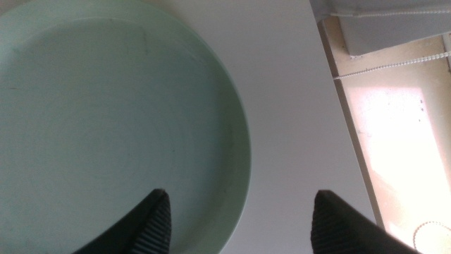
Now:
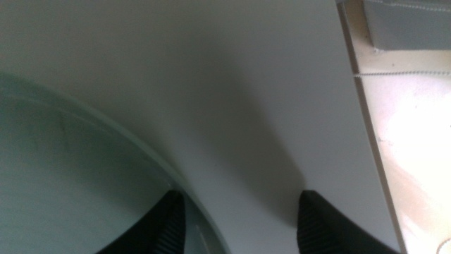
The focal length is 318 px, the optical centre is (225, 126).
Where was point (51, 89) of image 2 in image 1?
[138, 24]
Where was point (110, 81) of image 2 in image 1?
[178, 18]
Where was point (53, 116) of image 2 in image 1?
[138, 43]
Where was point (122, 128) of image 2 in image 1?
[181, 51]
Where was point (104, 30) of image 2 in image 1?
out of view
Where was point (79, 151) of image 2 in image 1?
[152, 67]
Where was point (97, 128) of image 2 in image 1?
[165, 51]
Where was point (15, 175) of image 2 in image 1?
[106, 84]
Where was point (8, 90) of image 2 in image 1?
[111, 24]
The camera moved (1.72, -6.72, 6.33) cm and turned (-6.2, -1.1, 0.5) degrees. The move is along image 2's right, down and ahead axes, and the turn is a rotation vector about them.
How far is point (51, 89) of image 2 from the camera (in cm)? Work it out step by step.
In image 1: (138, 24)
Lens distortion: small
Without the rotation = (138, 24) rotated by (6.2, 1.1, -0.5) degrees = (140, -14)
Shift in y = -14 - 89 = -103 px
Pixels from centre = -14 - 126 = -140 px
Depth = (focal length * move down - pixels from centre * move ahead) / shift = (318 * (-6.72) - (-140) * 6.33) / (-103) = (-2136.96 - (-886.2)) / (-103) = -1250.76 / (-103) = 12.1 cm
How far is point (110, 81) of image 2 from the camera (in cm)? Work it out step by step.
In image 1: (178, 18)
Lens distortion: small
Without the rotation = (178, 18) rotated by (6.2, 1.1, -0.5) degrees = (181, -21)
Shift in y = -21 - 81 = -102 px
Pixels from centre = -21 - 126 = -147 px
Depth = (focal length * move down - pixels from centre * move ahead) / shift = (318 * (-6.72) - (-147) * 6.33) / (-102) = (-2136.96 - (-930.51)) / (-102) = -1206.45 / (-102) = 11.8 cm
